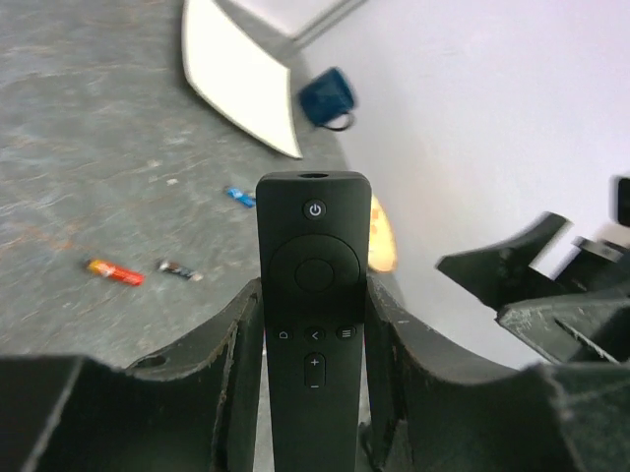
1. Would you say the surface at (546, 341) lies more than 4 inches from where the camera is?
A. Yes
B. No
A
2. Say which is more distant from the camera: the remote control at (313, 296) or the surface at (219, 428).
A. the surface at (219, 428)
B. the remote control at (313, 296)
B
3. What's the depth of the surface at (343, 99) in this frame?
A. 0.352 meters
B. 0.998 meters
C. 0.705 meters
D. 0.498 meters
C
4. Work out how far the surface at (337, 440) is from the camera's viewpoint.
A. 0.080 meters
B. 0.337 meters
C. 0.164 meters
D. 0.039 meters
C
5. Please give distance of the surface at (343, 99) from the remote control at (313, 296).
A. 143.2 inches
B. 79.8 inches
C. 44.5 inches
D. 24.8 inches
D
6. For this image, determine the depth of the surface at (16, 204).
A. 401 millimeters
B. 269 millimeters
B
